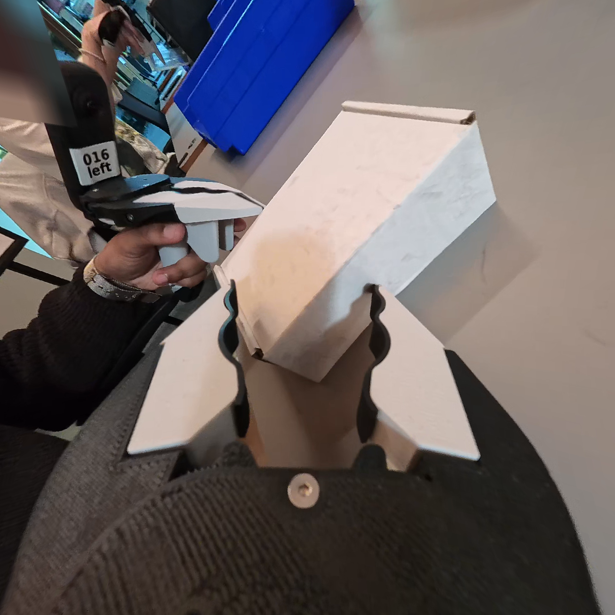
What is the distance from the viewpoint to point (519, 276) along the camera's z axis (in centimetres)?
12.9

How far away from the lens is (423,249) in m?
0.148

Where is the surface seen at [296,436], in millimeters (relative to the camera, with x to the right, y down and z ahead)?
(-7, 83, 172)

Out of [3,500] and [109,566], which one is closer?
[109,566]

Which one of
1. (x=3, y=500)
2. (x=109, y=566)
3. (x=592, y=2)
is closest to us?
(x=109, y=566)

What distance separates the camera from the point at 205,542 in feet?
0.142

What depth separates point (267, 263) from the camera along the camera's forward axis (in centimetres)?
17.2

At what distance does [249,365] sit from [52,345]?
0.826 feet

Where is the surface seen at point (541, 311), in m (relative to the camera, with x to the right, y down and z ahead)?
(0.104, 0.001, 0.119)

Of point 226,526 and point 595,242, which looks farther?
point 595,242

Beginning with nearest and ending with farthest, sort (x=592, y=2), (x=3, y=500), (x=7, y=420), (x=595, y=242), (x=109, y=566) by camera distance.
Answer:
(x=109, y=566) < (x=595, y=242) < (x=592, y=2) < (x=3, y=500) < (x=7, y=420)

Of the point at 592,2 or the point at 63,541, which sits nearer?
the point at 63,541

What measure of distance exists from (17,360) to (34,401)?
50 mm

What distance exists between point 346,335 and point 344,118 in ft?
0.472

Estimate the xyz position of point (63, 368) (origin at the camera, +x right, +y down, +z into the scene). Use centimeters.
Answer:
(-28.3, 7.0, 30.7)

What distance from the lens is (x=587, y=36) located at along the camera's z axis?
0.154 meters

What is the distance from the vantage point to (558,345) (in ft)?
0.363

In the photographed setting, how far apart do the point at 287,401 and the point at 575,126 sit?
0.227 metres

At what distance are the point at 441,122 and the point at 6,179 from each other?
50.98 inches

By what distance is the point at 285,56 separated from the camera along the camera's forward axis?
1.246 feet

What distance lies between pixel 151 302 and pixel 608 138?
42.6cm

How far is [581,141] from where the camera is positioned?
135 mm

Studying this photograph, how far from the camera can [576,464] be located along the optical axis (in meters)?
0.095
